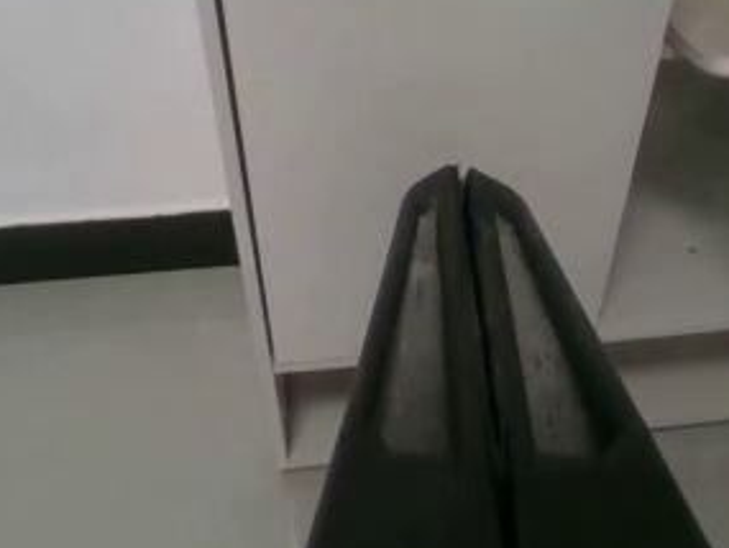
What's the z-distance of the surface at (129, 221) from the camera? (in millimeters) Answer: ~830 millimeters
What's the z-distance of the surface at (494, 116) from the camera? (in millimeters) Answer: ~466 millimeters
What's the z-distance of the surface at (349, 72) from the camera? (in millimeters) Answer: ~434 millimeters
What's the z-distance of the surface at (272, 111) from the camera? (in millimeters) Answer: ~441 millimeters
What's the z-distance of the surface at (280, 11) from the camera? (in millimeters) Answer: ~404 millimeters
